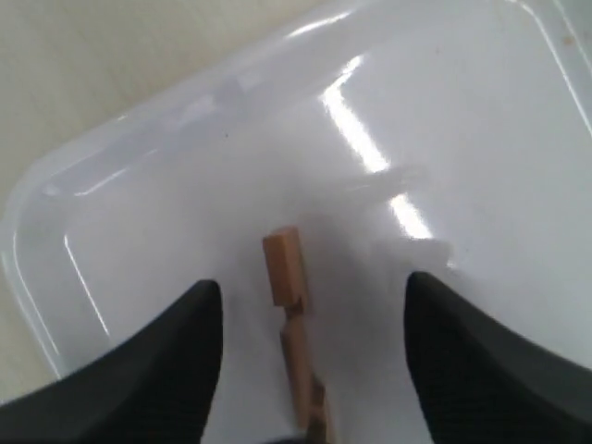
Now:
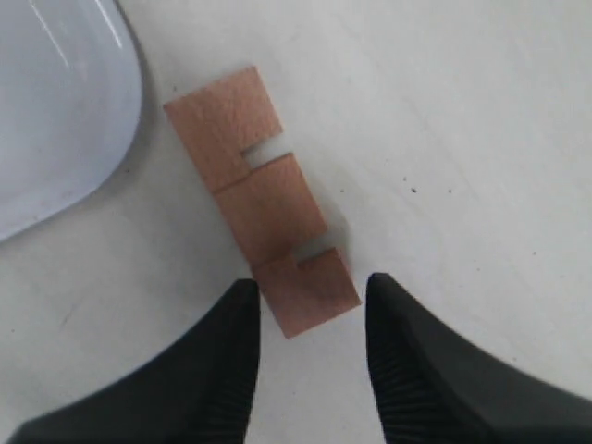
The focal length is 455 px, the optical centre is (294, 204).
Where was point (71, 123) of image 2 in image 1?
out of view
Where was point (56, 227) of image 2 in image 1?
out of view
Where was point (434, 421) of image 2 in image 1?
on the gripper
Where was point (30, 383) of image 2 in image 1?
out of view
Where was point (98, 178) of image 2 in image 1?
out of view
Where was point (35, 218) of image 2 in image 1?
out of view
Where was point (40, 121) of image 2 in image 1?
out of view
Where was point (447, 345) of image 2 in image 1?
on the gripper
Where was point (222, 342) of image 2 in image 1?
on the gripper
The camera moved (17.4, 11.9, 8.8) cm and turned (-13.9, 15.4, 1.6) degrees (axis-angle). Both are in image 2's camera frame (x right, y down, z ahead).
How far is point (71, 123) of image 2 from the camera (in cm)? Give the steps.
Match in image 1: out of view, so can't triangulate
Estimated depth: about 11.0 cm
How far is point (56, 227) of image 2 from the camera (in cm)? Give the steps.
Match in image 1: out of view, so can't triangulate
Estimated depth: about 11.8 cm
